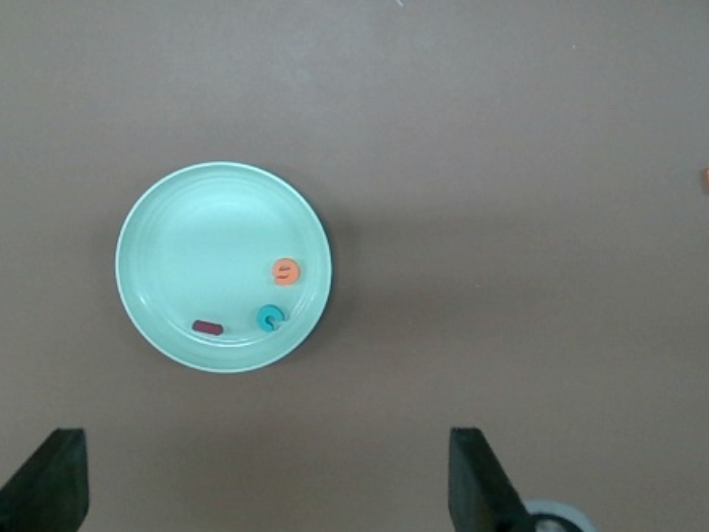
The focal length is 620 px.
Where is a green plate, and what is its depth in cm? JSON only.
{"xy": [203, 238], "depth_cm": 58.1}
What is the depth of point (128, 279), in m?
0.572
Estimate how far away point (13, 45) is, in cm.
56.1
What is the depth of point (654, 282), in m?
0.582
